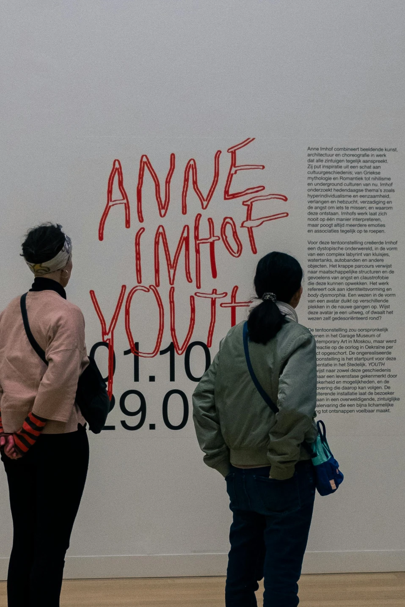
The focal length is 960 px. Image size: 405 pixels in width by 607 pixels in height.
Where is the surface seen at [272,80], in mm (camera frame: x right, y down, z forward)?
(369, -1170, 5053)

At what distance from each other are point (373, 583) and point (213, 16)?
3030 millimetres

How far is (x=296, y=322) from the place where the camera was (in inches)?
126

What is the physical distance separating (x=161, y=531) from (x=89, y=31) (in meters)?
2.61

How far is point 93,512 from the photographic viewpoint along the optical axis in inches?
196

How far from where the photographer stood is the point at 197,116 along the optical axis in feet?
16.5

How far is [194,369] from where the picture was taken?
5.02 meters

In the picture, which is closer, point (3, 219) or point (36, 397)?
point (36, 397)

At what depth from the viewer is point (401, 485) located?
16.6 ft

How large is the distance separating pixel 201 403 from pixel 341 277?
1974 mm

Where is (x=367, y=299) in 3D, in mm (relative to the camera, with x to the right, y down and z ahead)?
(878, -20, 5066)

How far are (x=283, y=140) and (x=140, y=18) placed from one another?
3.15 feet

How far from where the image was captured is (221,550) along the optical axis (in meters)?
4.98

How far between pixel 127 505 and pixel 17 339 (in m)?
1.67

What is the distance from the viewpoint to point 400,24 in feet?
16.7

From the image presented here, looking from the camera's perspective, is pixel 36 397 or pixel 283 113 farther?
pixel 283 113

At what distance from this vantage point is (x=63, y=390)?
3488 millimetres

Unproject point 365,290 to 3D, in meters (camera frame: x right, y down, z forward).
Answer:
(0.86, -0.07, 5.07)

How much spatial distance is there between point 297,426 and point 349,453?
2096 millimetres

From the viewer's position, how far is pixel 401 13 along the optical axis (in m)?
5.10

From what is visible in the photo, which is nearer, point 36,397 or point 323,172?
point 36,397
